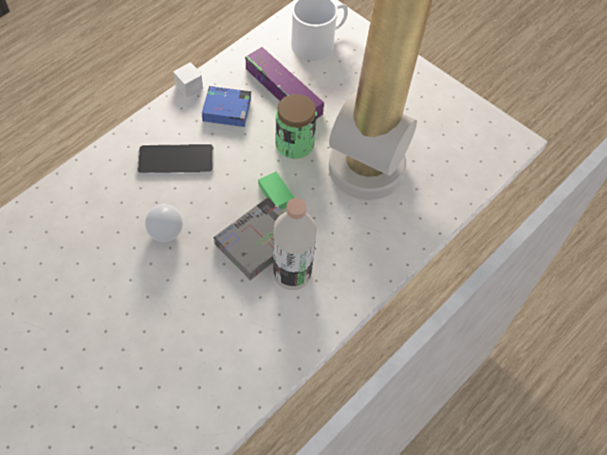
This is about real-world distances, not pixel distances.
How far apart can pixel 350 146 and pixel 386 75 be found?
179 millimetres

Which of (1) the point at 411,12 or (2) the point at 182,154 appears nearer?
(1) the point at 411,12

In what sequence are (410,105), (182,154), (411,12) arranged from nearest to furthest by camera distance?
1. (411,12)
2. (182,154)
3. (410,105)

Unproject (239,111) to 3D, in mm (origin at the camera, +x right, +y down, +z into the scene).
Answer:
(-125, -226, 1486)

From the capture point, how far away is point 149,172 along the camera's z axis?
142.4 centimetres

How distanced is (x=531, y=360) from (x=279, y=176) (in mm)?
1176

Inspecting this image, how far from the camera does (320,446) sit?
984 mm

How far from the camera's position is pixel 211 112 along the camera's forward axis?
58.35 inches

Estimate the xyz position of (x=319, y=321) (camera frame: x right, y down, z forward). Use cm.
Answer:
(2.6, 15.9, 128.9)

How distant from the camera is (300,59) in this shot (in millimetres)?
1600

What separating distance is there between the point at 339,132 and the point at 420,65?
36.8 cm

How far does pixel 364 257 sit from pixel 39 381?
0.59 m

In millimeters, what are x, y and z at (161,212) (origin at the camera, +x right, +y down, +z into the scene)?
(-245, -25, 1310)

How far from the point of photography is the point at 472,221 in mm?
2475

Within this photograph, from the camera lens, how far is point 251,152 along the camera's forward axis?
1.47 m

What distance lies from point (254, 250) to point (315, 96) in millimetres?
361

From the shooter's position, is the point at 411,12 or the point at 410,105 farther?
the point at 410,105

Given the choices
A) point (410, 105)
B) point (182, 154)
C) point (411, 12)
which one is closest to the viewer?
point (411, 12)

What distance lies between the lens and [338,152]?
1434 millimetres

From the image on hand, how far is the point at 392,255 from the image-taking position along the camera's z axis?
1.36 metres

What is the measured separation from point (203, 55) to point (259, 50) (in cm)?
130.8

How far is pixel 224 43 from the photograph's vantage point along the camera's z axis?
2.84 meters
